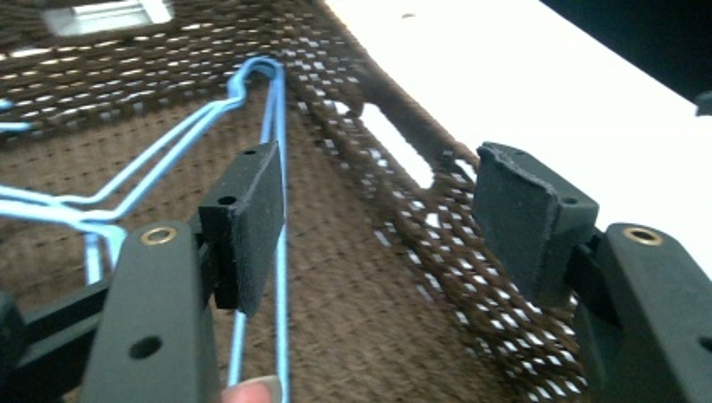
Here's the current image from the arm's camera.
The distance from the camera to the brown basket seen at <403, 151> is 9.7 inches.
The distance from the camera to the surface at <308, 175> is 12.3 inches.
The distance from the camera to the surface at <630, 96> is 19.8 inches.
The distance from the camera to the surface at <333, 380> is 8.8 inches.
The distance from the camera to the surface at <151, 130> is 12.0 inches.
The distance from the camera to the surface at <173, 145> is 11.5 inches.
